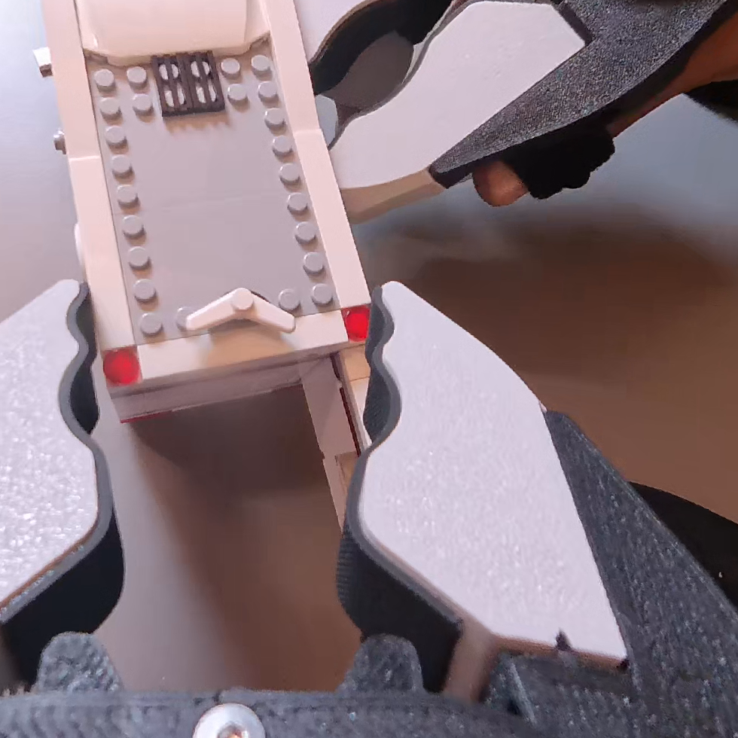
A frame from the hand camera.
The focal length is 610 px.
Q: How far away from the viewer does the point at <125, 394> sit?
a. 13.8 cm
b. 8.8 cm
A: a
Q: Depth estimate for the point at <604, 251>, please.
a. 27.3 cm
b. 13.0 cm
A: a
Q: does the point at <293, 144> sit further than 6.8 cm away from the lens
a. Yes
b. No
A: a
